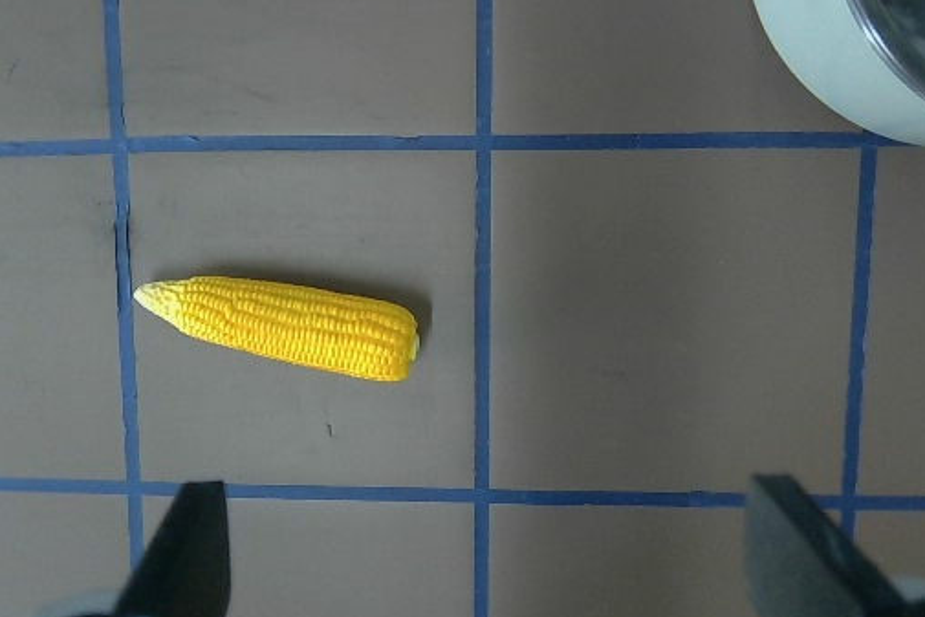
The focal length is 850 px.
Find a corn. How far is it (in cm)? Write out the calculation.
Position in the image: (348, 335)
Opposite edges: (136, 292), (416, 348)
Apparent size = sqrt((416 - 136)^2 + (348 - 292)^2) = 286 px
Real size ≈ 18.4 cm
Distance = focal length * real size / apparent size = 850 * 18.4 / 286 = 54.7 cm
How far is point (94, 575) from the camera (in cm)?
59.5
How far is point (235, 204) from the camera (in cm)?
56.0
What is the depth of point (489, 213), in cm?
54.9
